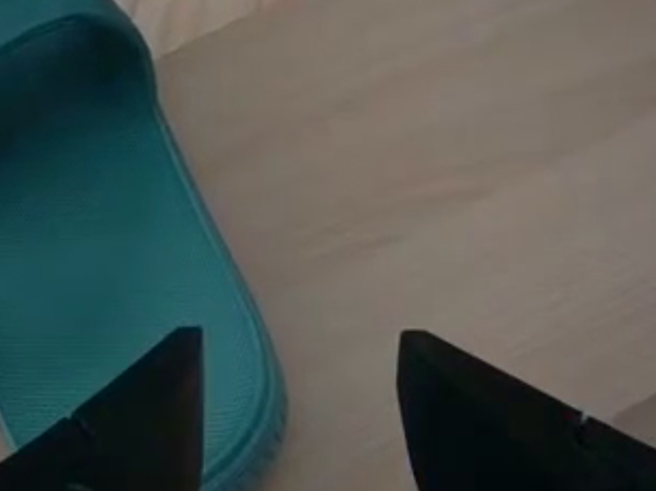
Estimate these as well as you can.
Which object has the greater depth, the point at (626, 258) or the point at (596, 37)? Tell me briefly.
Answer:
Farther: the point at (596, 37)
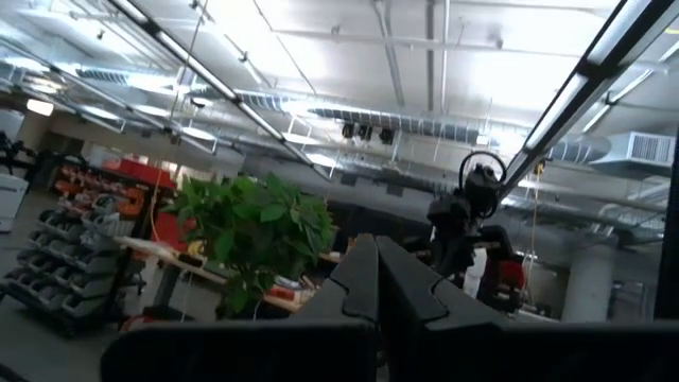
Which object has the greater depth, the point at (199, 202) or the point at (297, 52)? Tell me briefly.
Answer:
Farther: the point at (297, 52)
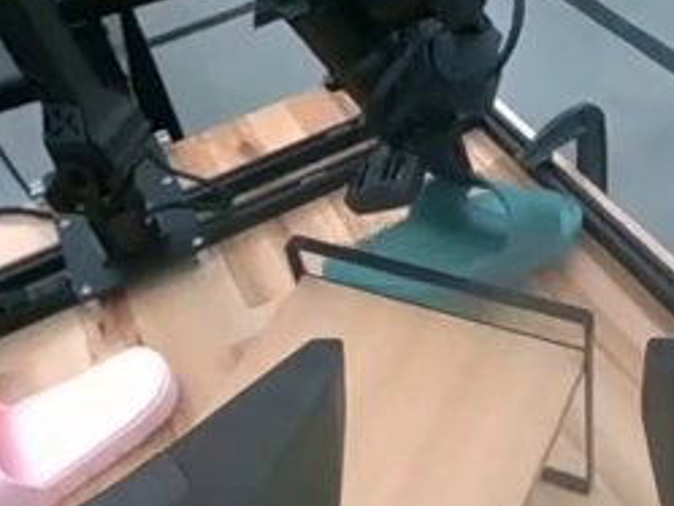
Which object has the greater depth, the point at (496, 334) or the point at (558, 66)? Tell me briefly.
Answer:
Farther: the point at (558, 66)
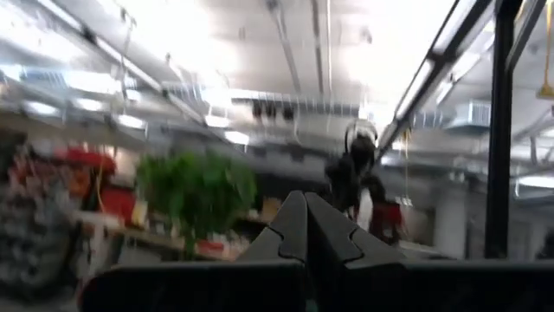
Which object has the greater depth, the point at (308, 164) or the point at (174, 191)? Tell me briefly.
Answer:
Farther: the point at (308, 164)
